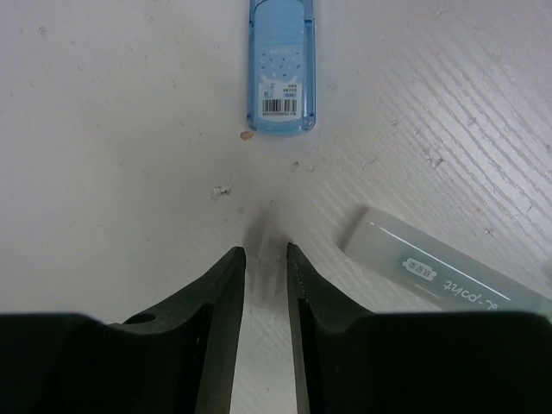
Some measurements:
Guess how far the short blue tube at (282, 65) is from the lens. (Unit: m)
Maybe 0.126 m.
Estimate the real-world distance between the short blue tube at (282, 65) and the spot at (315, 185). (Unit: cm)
Straight line: 4.9 cm.
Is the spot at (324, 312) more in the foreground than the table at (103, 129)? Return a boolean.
true
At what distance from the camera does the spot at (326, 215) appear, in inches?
It's 5.7 in away.
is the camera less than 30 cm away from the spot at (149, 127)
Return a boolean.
true
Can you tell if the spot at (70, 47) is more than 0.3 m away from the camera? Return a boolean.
false
